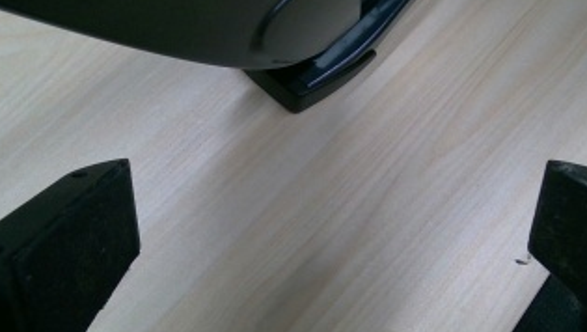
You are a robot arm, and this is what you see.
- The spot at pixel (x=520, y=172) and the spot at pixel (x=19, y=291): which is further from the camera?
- the spot at pixel (x=520, y=172)
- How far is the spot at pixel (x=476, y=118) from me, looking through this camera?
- approximately 18.8 cm
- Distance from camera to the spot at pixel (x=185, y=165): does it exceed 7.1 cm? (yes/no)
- yes
